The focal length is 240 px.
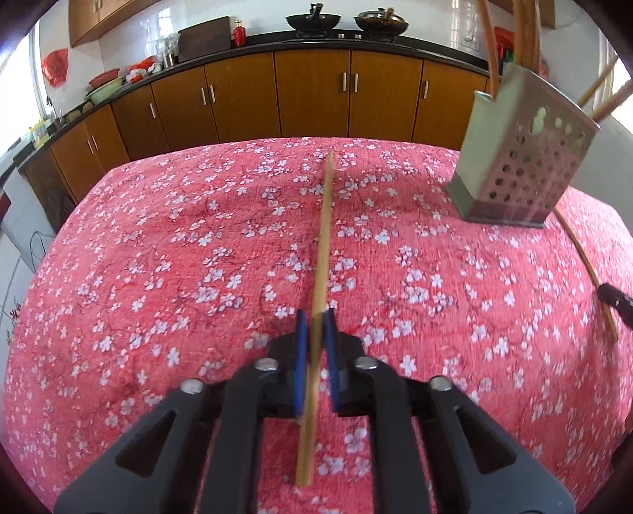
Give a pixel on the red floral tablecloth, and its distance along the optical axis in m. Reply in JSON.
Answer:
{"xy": [158, 277], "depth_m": 0.149}

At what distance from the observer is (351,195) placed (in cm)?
20.0

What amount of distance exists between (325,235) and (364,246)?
0.028 metres

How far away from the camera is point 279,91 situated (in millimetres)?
1043

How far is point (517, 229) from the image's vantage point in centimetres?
17.8

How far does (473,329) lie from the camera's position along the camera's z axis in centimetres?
12.1

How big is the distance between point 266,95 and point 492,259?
51.46 inches

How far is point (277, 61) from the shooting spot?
90.8 centimetres

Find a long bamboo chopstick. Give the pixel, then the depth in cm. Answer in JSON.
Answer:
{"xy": [323, 245], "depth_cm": 15.8}

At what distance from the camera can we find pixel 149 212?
19.4cm

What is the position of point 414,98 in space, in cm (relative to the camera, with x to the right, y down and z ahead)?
(53.7, -86.3, 102.3)

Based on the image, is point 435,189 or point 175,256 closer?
point 175,256

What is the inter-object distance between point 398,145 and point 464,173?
0.367ft

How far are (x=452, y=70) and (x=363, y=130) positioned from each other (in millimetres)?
655

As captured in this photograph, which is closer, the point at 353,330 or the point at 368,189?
the point at 353,330

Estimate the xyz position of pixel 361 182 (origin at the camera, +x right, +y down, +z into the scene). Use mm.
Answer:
(42, -69, 211)

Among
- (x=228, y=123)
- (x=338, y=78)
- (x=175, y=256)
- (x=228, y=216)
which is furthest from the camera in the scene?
(x=228, y=123)

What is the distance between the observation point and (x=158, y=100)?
990 mm

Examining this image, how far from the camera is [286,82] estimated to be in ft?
3.285

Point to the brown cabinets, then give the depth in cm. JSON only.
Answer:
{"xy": [312, 95], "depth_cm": 106.2}

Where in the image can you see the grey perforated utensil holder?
(526, 166)
